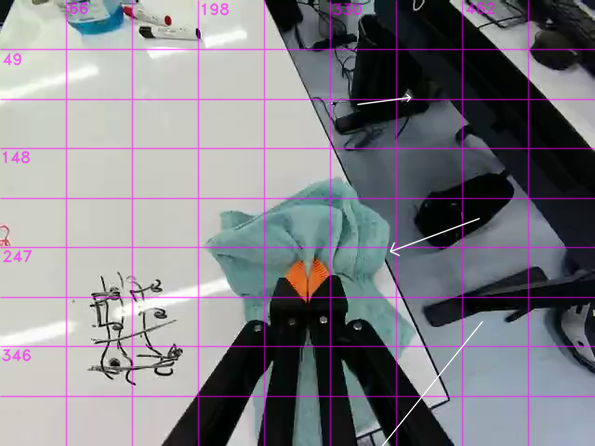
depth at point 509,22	0.418 m
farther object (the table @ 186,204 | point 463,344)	Point 463,344
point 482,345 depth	0.923 m
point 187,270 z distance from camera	0.257 m
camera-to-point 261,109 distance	0.346 m
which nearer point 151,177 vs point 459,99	Point 151,177
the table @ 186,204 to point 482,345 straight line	1.216 m
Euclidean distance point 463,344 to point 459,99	0.930 m
